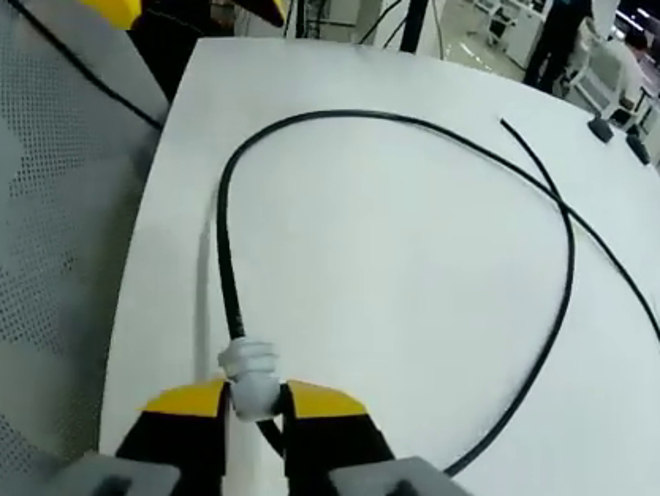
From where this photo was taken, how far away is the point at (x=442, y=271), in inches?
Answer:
approx. 8.9 inches
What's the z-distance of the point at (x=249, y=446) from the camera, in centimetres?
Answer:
approx. 14.2 centimetres
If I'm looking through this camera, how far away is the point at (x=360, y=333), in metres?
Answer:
approx. 0.189 metres
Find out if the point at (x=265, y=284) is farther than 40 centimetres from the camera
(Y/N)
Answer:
N
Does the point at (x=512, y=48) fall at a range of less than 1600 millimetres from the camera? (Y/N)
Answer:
N
